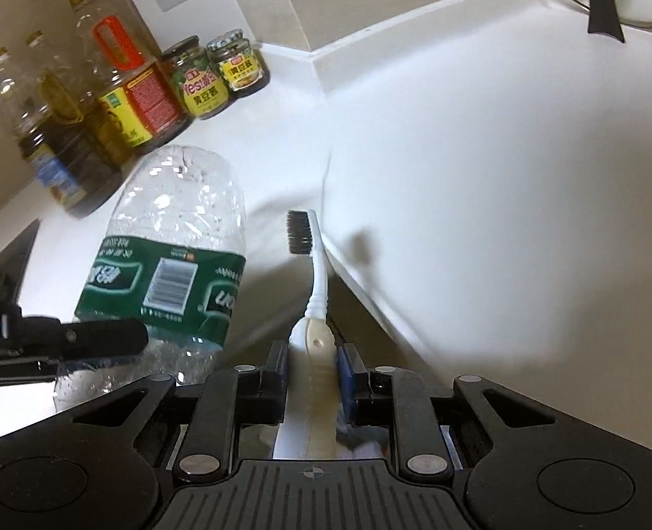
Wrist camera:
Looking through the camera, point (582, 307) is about one hundred eighty-three millimetres away.
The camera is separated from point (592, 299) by one hundred eighty-three millimetres.
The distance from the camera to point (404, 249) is two hundred fifty-five millimetres.
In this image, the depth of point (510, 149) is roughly two hundred eighty-four millimetres.
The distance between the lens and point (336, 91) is four hundred forty-two millimetres.
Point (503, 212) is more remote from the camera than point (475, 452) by one hundred seventy-five millimetres.
